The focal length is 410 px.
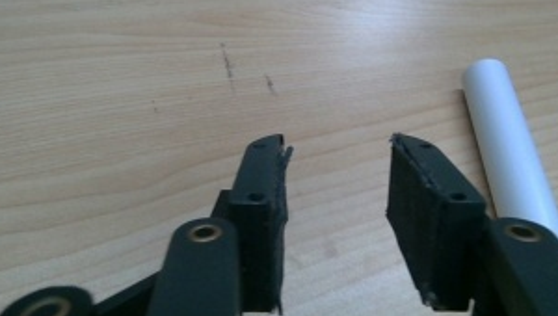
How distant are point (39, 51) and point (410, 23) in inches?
9.12

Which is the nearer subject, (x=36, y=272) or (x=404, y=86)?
(x=36, y=272)

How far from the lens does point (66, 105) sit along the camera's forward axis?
0.683 ft

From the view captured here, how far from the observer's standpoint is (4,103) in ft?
0.676

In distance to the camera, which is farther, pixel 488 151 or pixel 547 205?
pixel 488 151

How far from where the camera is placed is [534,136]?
0.226 meters

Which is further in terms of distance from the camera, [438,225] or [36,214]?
[36,214]

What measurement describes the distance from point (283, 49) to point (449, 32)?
0.120 m

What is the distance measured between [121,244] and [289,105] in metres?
0.108

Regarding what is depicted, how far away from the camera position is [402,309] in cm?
16.5

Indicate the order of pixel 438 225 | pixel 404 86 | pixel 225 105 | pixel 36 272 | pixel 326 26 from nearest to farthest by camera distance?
pixel 438 225
pixel 36 272
pixel 225 105
pixel 404 86
pixel 326 26

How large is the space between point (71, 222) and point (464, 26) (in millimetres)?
271

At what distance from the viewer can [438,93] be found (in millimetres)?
237

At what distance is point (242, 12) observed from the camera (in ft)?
0.866

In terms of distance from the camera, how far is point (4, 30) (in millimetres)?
235

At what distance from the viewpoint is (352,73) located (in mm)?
240

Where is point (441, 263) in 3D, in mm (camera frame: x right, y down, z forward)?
(31, 20, 76)

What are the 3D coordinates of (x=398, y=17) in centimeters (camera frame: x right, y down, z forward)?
(8.4, -9.9, 27.6)

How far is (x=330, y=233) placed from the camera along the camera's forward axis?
0.594 ft

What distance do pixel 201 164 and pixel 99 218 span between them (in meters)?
0.050

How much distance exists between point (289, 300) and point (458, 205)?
10.8 cm

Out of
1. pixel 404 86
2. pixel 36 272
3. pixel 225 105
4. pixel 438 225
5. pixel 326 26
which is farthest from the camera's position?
pixel 326 26

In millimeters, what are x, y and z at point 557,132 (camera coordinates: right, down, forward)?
(163, -15, 228)
